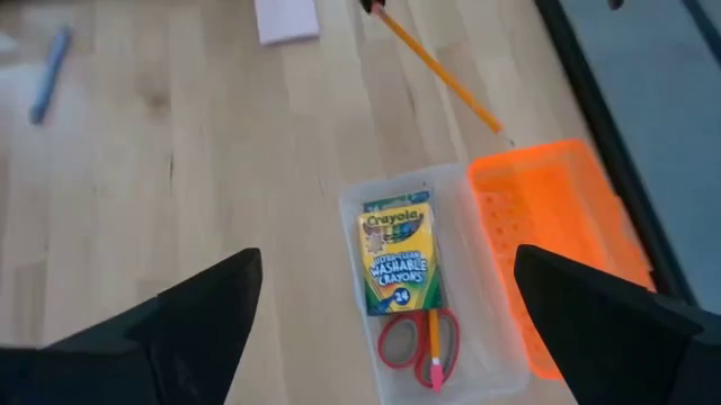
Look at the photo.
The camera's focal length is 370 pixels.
Query: Camera distance of the orange lid at column 559, row 243? (in meters) Answer in a sentence.
Result: The orange lid at column 559, row 243 appears at a camera distance of 0.381 m.
Query: Who's farther from the camera here, the spot at pixel column 540, row 263 or the yellow-green crayon box at column 397, row 258? Answer in a sentence.
Result: Comparing the spot at pixel column 540, row 263 with the yellow-green crayon box at column 397, row 258, the object at greater depth is the yellow-green crayon box at column 397, row 258.
Query: How much distance separates the camera from the spot at pixel column 116, row 191? (in meters) Answer in a sentence.
Result: The image puts the spot at pixel column 116, row 191 at a depth of 0.412 m.
Query: What depth would a depth sensor at the camera report for the spot at pixel column 401, row 105? (in meters) Answer in a sentence.
Result: Along the camera's viewing axis, the spot at pixel column 401, row 105 is 0.435 m out.
